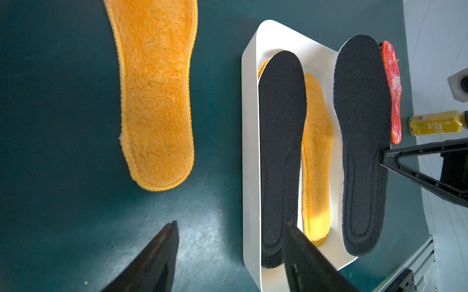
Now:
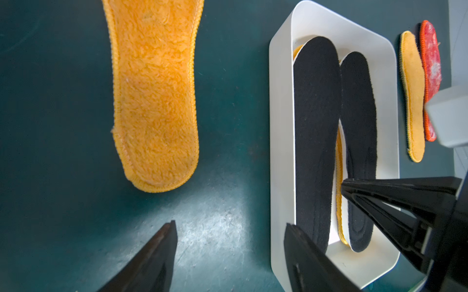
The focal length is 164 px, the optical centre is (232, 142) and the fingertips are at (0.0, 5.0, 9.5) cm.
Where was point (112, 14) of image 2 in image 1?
[121, 40]
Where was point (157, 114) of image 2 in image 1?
[159, 122]
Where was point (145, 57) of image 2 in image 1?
[148, 75]
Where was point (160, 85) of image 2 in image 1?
[161, 98]
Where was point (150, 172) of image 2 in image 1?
[153, 173]
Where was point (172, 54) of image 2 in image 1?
[171, 72]
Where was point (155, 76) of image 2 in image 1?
[157, 91]
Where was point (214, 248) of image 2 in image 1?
[208, 241]
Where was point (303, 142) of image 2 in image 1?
[271, 142]
